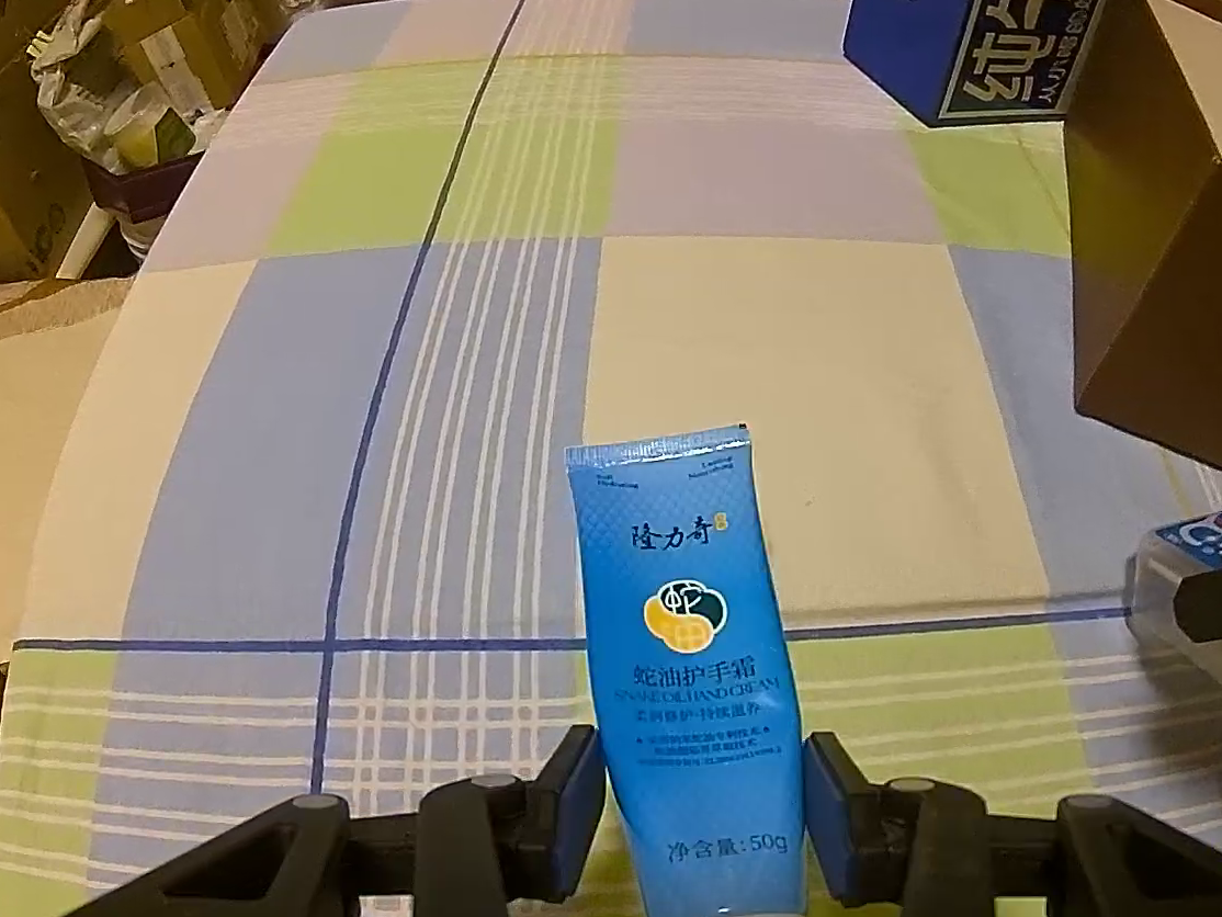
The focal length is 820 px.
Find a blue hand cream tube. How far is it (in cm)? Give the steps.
Pixel: (686, 652)
Endpoints: (597, 718), (794, 693)
Apparent size = sqrt((794 - 597)**2 + (718 - 693)**2) = 199 px
Physical size ~ 4.0 cm
Distance from the camera = focal length * physical size / apparent size = 820 * 4.0 / 199 = 16.5 cm
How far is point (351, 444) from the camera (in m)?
0.252
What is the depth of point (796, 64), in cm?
40.7
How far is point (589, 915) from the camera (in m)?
0.189
